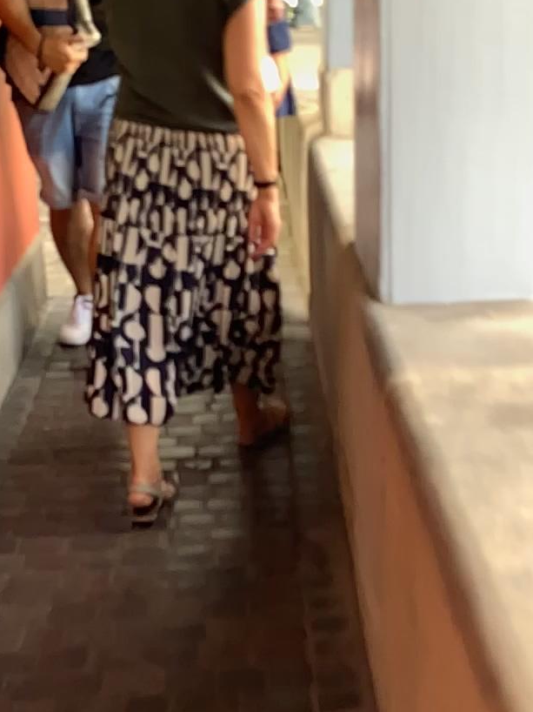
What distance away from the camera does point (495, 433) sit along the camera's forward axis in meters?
1.93

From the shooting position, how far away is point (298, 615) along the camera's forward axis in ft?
9.59

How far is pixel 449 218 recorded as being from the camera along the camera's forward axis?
2.53 m

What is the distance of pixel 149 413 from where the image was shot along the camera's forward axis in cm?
343

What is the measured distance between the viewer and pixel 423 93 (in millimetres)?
2542

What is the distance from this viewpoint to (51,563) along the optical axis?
3.20 m

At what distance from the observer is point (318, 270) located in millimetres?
3128

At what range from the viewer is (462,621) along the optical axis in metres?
1.56

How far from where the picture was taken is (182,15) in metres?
3.15
